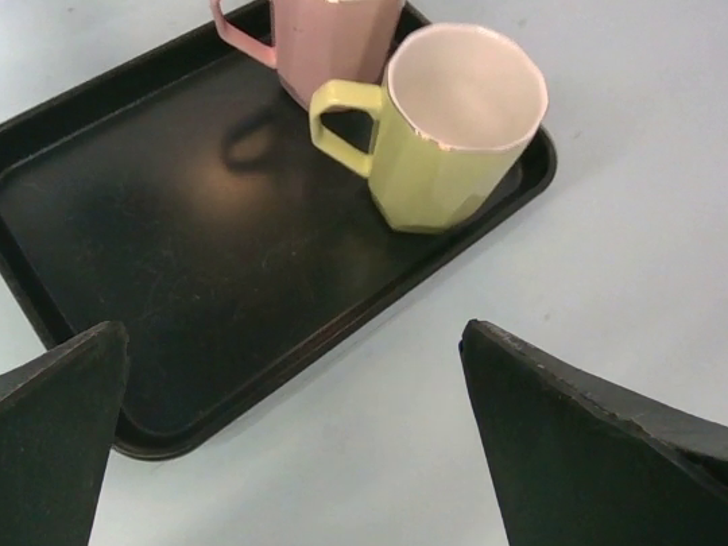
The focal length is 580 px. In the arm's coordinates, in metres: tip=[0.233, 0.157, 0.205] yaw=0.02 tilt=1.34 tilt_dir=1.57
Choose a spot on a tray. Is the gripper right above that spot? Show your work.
Tray: at (166, 216)
Going straight down, the gripper lands at: (266, 450)
Gap right in the image ≈ -0.068 m
Gap up in the image ≈ 0.145 m
Image right, in the arm's axes = (cos(yaw), sin(yaw)) = (cos(0.02), sin(0.02)) = (1.000, 0.020)
Image up, in the arm's axes = (-sin(yaw), cos(yaw)) = (-0.020, 1.000)
Move = gap right × image right + gap up × image up = -0.068 × (1.000, 0.020) + 0.145 × (-0.020, 1.000) = (-0.071, 0.144) m
Goal = tip + move = (0.233, 0.157) + (-0.071, 0.144) = (0.162, 0.301) m
Distance to move = √((-0.071)² + 0.144²) = 0.161 m
Lined up (within 0.02 m)? 0.161 ≥ 0.02, so no
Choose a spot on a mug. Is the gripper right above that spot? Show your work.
Mug: at (460, 101)
Going straight down, the gripper lands at: (266, 450)
Gap right in the image ≈ 0.102 m
Gap up in the image ≈ 0.176 m
Image right, in the arm's axes = (cos(yaw), sin(yaw)) = (cos(0.02), sin(0.02)) = (1.000, 0.020)
Image up, in the arm's axes = (-sin(yaw), cos(yaw)) = (-0.020, 1.000)
Move = gap right × image right + gap up × image up = 0.102 × (1.000, 0.020) + 0.176 × (-0.020, 1.000) = (0.098, 0.178) m
Goal = tip + move = (0.233, 0.157) + (0.098, 0.178) = (0.331, 0.335) m
Distance to move = √(0.098² + 0.178²) = 0.203 m
Lined up (within 0.02 m)? 0.203 ≥ 0.02, so no
